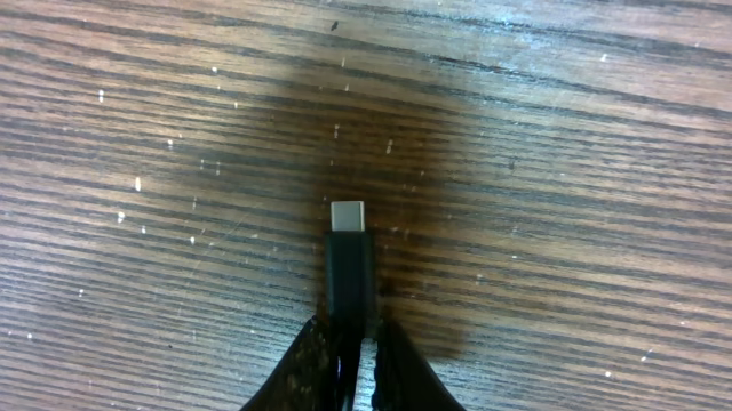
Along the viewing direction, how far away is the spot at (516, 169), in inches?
It's roughly 3.4 inches from the lens.

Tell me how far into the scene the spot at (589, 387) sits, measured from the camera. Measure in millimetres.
Around 97 millimetres.

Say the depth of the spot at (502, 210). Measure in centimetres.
8.9 centimetres, roughly.

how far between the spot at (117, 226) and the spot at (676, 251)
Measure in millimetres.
Just about 141 millimetres.

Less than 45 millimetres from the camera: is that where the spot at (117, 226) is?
No.

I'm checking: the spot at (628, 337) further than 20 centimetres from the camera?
No.

